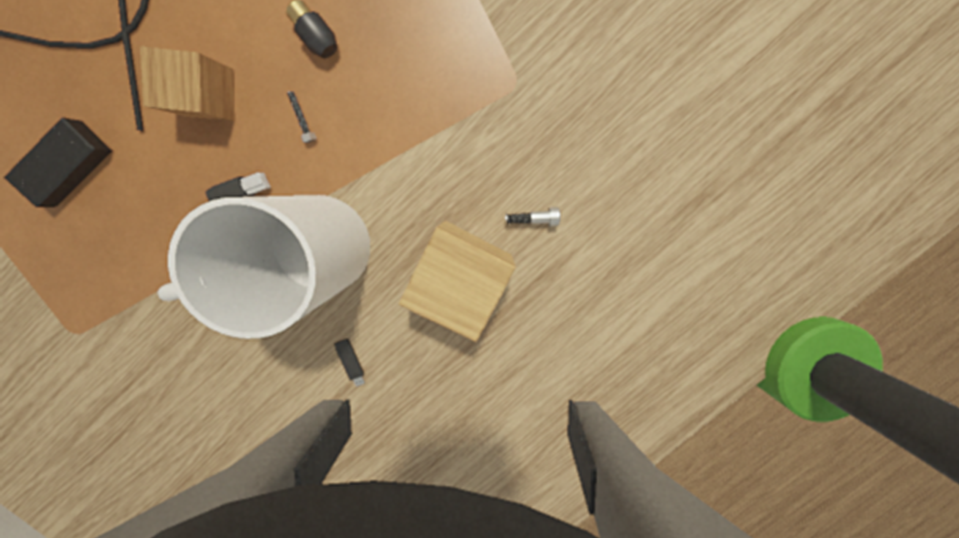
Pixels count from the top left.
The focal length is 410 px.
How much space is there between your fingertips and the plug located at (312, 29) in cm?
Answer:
29.0
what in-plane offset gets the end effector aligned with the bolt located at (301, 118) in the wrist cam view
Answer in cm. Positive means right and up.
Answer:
(-13.6, +11.2)
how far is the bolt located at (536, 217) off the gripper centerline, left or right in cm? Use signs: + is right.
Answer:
+3.9
